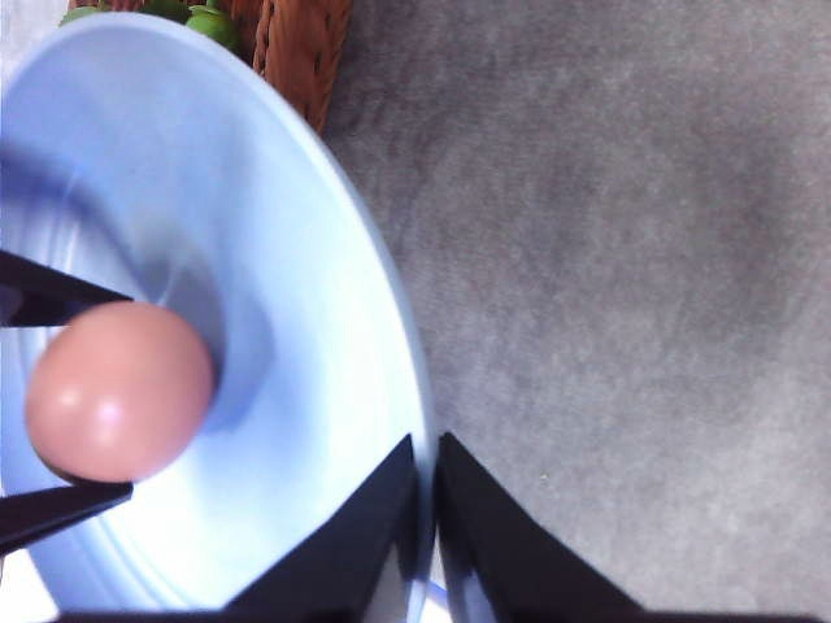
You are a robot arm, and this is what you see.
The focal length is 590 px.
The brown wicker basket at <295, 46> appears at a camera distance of twenty-five centimetres.
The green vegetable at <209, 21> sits thirty centimetres from the camera.
